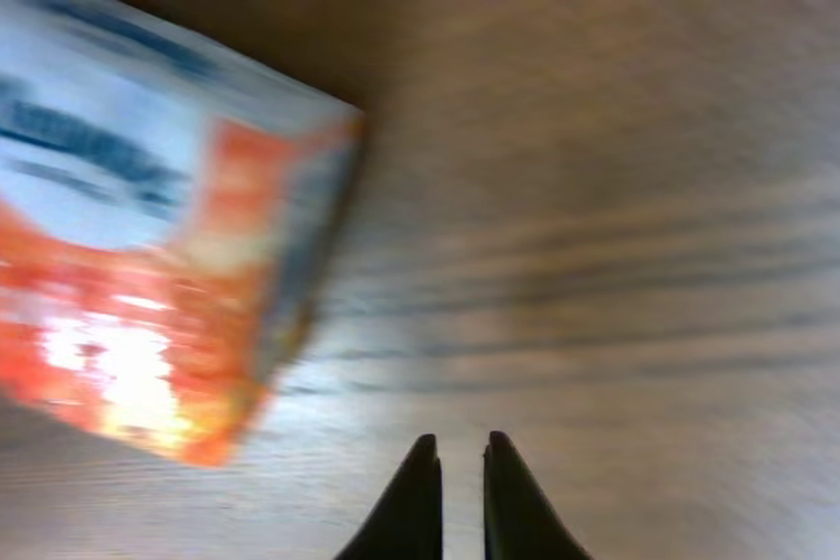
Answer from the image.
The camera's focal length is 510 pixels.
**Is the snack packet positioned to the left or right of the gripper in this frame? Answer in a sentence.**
Pretty sure it's left.

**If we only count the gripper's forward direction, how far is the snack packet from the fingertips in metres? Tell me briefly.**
The snack packet: 0.009 m.

